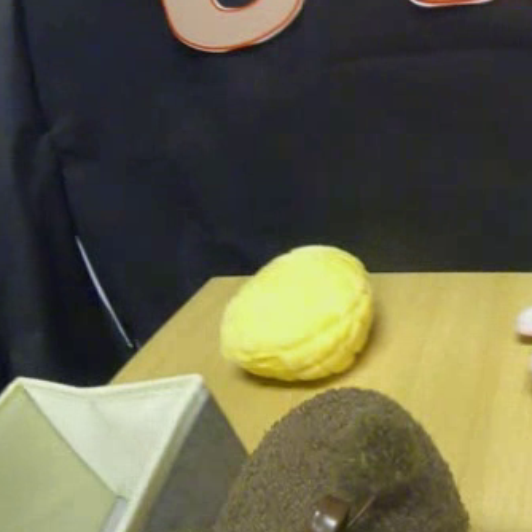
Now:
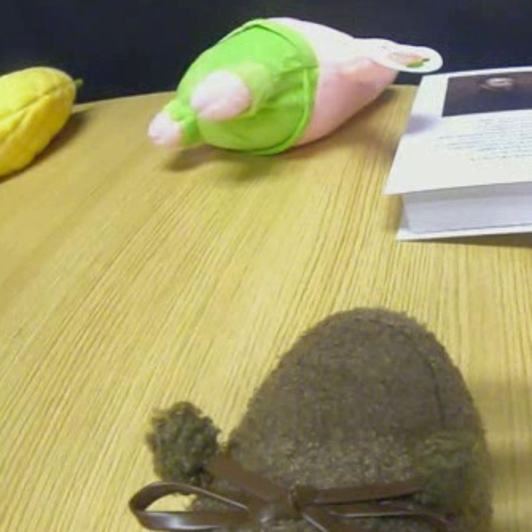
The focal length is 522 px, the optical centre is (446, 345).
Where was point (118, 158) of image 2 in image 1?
[467, 375]
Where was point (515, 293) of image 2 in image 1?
out of view
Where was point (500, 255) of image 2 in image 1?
out of view
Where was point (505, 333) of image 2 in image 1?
out of view
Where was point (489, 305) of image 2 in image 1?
out of view
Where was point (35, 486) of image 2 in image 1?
out of view
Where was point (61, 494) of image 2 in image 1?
out of view
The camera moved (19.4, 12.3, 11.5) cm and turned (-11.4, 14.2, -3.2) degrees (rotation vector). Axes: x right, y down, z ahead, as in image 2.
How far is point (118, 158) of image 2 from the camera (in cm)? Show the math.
Match in image 1: (467, 375)
Lens distortion: too large to triangulate
Depth by eye ≈ 37.8 cm
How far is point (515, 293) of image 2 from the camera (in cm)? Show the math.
Match in image 1: out of view, so can't triangulate
Depth by eye ≈ 28.0 cm
